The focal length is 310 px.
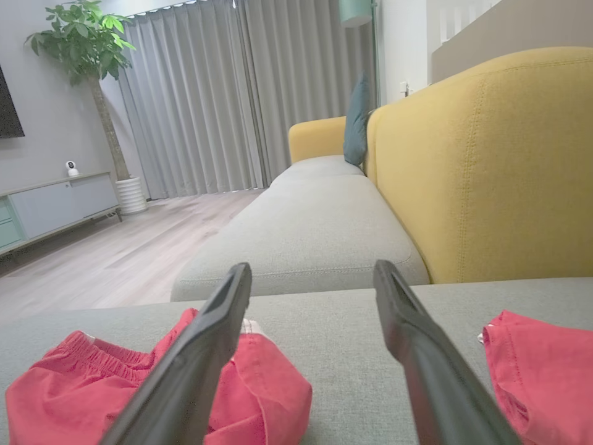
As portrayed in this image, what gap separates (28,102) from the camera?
2.584 metres

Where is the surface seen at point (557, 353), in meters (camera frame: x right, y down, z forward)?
(0.200, 0.099, 0.213)

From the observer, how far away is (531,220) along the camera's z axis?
46.1 centimetres

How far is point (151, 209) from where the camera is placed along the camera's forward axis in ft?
11.531

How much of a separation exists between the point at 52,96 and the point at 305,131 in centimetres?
229.1

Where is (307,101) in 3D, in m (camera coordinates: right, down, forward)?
(0.134, -1.383, 3.613)

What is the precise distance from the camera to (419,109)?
713mm

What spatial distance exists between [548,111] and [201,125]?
3837mm

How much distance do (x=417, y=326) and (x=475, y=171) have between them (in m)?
0.476

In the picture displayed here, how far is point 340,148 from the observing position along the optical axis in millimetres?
2753

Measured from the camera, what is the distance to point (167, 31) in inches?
140.13

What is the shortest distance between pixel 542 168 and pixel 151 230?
2.598 metres

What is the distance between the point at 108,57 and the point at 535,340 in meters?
3.813

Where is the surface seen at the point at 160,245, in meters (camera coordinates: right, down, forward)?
(-0.920, 0.156, 2.093)

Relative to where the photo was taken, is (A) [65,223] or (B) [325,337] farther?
(A) [65,223]

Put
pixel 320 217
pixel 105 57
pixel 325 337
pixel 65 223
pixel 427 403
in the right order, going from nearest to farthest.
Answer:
pixel 427 403
pixel 325 337
pixel 320 217
pixel 65 223
pixel 105 57

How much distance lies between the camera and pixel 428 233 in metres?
0.616

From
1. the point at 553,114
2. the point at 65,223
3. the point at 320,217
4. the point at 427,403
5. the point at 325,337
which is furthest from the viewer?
the point at 65,223

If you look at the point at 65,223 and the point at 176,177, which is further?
the point at 176,177

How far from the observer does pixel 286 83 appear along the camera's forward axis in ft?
11.775

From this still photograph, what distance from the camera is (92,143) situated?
10.591 ft

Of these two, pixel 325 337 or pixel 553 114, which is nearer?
pixel 325 337

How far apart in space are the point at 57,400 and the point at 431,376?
272 mm
